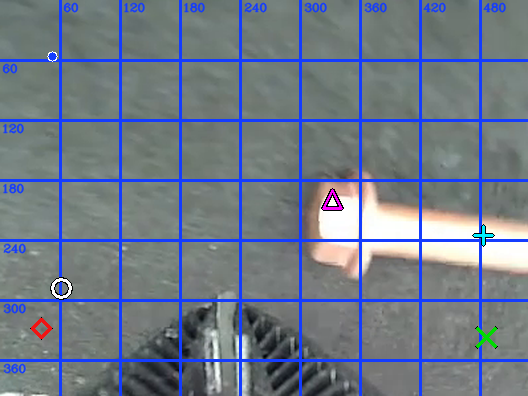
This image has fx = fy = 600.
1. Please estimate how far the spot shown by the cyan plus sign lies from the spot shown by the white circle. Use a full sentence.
distance from the spot shown by the cyan plus sign to the spot shown by the white circle is roughly 10.7 centimeters
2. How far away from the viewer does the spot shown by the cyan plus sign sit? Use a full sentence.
From the lens, the spot shown by the cyan plus sign is about 12.8 centimeters away.
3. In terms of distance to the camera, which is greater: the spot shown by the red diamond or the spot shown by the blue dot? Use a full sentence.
Of the two, the spot shown by the red diamond and the spot shown by the blue dot, the farther is the spot shown by the red diamond.
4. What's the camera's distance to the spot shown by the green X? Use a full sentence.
The spot shown by the green X lies at roughly 15.1 centimeters from the camera.
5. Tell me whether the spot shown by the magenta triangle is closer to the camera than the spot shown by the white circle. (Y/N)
Y
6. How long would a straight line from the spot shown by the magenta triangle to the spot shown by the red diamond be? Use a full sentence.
Measured in 3D, the distance from the spot shown by the magenta triangle to the spot shown by the red diamond is 9.4 centimeters.
